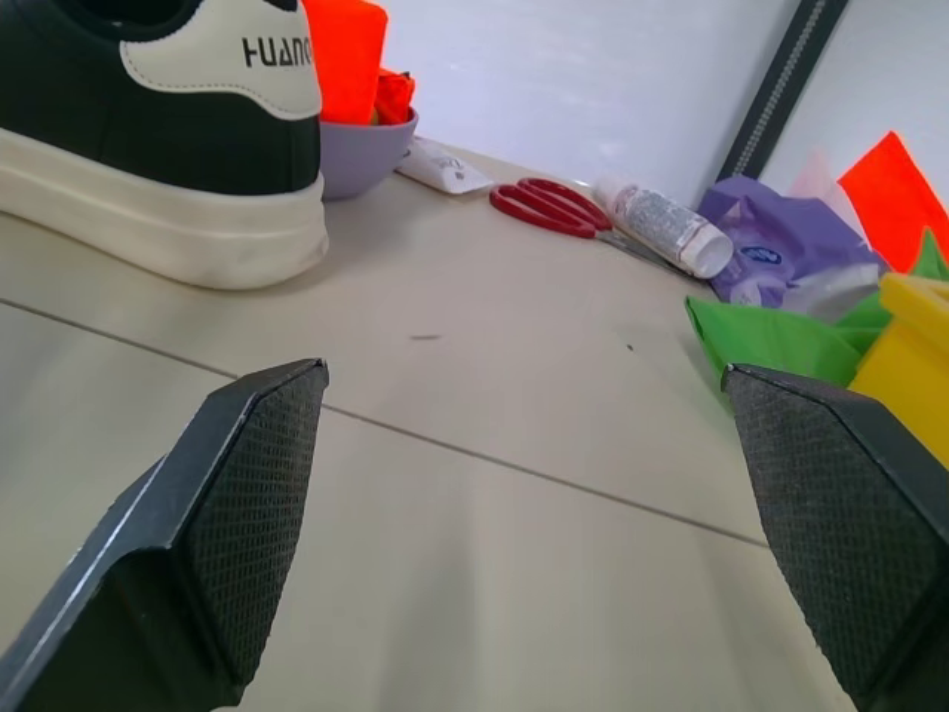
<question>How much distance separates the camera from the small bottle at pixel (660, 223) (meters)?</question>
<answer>0.440 m or so.</answer>
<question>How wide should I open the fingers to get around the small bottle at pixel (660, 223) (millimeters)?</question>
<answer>Maybe 41 mm.</answer>
